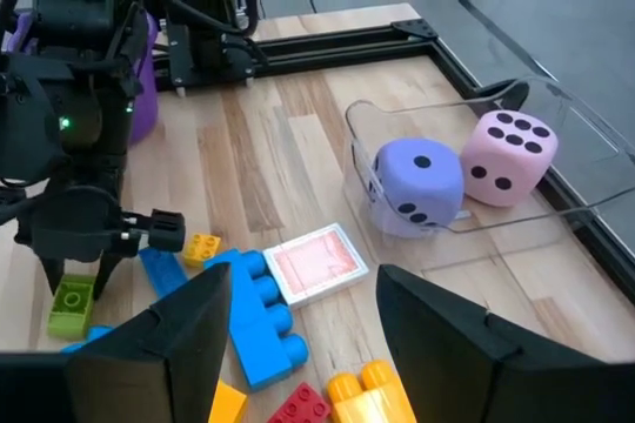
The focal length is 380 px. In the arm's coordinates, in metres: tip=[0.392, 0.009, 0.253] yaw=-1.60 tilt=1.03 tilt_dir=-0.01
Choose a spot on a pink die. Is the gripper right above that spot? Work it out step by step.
Pink die: at (510, 148)
Spot straight below the gripper: below the picture
Offset right in the picture ≈ 0.236 m
Offset up in the picture ≈ 0.247 m
Picture right, in the arm's axes = (cos(yaw), sin(yaw)) = (cos(-1.60), sin(-1.60)) = (-0.029, -1.000)
Picture up, in the arm's axes = (-sin(yaw), cos(yaw)) = (1.000, -0.029)
Move = offset right · picture right + offset up · picture up = 0.236 · (-0.029, -1.000) + 0.247 · (1.000, -0.029) = (0.240, -0.243) m
Goal = tip + move = (0.392, 0.009) + (0.240, -0.243) = (0.632, -0.234) m
Distance to move = √(0.240² + (-0.243)²) = 0.342 m
Lined up (within 0.02 m)? 0.342 ≥ 0.02, so no
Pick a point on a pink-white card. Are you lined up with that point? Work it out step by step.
Pink-white card: at (314, 263)
Spot straight below the gripper: below the picture
Offset right in the picture ≈ 0.030 m
Offset up in the picture ≈ 0.149 m
Picture right, in the arm's axes = (cos(yaw), sin(yaw)) = (cos(-1.60), sin(-1.60)) = (-0.029, -1.000)
Picture up, in the arm's axes = (-sin(yaw), cos(yaw)) = (1.000, -0.029)
Move = offset right · picture right + offset up · picture up = 0.030 · (-0.029, -1.000) + 0.149 · (1.000, -0.029) = (0.148, -0.034) m
Goal = tip + move = (0.392, 0.009) + (0.148, -0.034) = (0.540, -0.025) m
Distance to move = √(0.148² + (-0.034)²) = 0.152 m
Lined up (within 0.02 m)? 0.152 ≥ 0.02, so no
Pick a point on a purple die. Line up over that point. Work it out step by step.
Purple die: at (416, 163)
Spot straight below the gripper: below the picture
Offset right in the picture ≈ 0.132 m
Offset up in the picture ≈ 0.224 m
Picture right, in the arm's axes = (cos(yaw), sin(yaw)) = (cos(-1.60), sin(-1.60)) = (-0.029, -1.000)
Picture up, in the arm's axes = (-sin(yaw), cos(yaw)) = (1.000, -0.029)
Move = offset right · picture right + offset up · picture up = 0.132 · (-0.029, -1.000) + 0.224 · (1.000, -0.029) = (0.220, -0.138) m
Goal = tip + move = (0.392, 0.009) + (0.220, -0.138) = (0.612, -0.129) m
Distance to move = √(0.220² + (-0.138)²) = 0.260 m
Already lined up (within 0.02 m)? 0.260 ≥ 0.02, so no
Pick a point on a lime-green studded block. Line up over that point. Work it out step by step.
Lime-green studded block: at (74, 301)
Spot straight below the gripper: below the picture
Offset right in the picture ≈ -0.206 m
Offset up in the picture ≈ 0.109 m
Picture right, in the arm's axes = (cos(yaw), sin(yaw)) = (cos(-1.60), sin(-1.60)) = (-0.029, -1.000)
Picture up, in the arm's axes = (-sin(yaw), cos(yaw)) = (1.000, -0.029)
Move = offset right · picture right + offset up · picture up = -0.206 · (-0.029, -1.000) + 0.109 · (1.000, -0.029) = (0.115, 0.203) m
Goal = tip + move = (0.392, 0.009) + (0.115, 0.203) = (0.507, 0.212) m
Distance to move = √(0.115² + 0.203²) = 0.233 m
Already lined up (within 0.02 m)? 0.233 ≥ 0.02, so no
